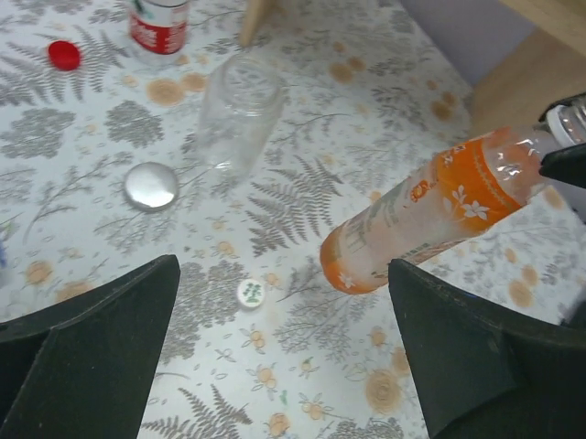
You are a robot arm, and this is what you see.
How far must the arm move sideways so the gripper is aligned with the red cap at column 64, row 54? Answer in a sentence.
The sideways correction needed to align the end effector with the red cap at column 64, row 54 is 241mm left.

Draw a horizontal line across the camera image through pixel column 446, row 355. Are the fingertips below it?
No.

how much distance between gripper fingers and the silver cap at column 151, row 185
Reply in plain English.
Distance from the fingertips to the silver cap at column 151, row 185: 257mm.

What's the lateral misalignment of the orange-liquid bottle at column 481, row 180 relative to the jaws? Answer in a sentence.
With respect to the gripper tips, the lateral displacement of the orange-liquid bottle at column 481, row 180 is 103mm right.

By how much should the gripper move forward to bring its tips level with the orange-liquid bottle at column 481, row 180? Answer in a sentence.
Only counting the approach direction, the orange-liquid bottle at column 481, row 180 is forward of the fingertip plane by 55mm.

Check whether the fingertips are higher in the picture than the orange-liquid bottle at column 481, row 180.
No.

